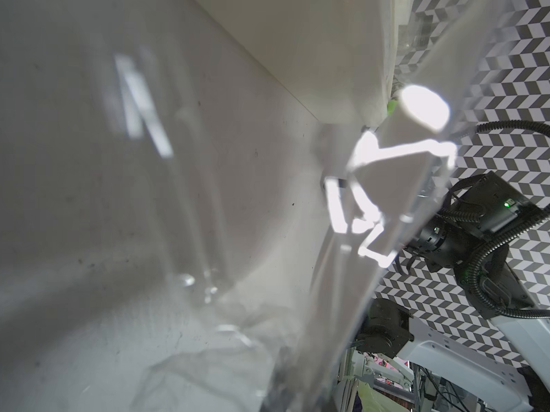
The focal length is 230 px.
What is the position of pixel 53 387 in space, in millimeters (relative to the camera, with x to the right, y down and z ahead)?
(-78, 60, 79)

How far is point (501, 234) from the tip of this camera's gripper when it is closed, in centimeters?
29.1

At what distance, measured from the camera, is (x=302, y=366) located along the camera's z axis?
98 mm

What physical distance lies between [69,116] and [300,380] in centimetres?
12.7

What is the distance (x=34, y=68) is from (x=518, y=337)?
492 mm

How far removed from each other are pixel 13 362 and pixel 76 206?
0.154ft

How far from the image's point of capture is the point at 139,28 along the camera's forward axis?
88 mm

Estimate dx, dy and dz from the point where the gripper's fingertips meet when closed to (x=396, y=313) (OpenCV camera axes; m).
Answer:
(0.214, 0.126, 0.311)

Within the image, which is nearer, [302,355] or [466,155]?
[302,355]

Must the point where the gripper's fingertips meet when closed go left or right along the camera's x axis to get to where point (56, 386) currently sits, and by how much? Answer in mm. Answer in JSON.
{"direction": "left", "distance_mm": 78}

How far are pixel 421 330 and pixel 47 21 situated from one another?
51.7cm

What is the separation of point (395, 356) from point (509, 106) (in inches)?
23.28

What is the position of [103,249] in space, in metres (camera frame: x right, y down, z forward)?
(-0.066, 0.016, 0.088)

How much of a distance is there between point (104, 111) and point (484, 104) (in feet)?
2.506

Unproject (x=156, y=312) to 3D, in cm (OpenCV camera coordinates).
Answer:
(-6.0, 5.1, 11.6)

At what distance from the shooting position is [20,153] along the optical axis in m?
0.064

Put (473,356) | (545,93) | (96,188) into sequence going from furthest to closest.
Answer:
1. (545,93)
2. (473,356)
3. (96,188)

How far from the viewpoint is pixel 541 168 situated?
0.538m

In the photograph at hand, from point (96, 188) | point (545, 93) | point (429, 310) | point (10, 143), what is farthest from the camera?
point (429, 310)

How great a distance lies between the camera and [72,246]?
0.258 feet

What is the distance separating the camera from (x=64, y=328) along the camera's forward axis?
3.15 inches

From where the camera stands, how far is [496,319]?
0.958ft

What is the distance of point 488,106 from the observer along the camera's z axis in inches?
21.89

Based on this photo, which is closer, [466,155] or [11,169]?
[11,169]

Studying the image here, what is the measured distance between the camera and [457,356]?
37.0 cm

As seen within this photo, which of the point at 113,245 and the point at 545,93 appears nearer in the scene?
the point at 113,245

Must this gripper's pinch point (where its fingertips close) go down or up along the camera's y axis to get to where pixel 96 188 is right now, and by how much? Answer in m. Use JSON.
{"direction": "up", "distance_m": 0.059}
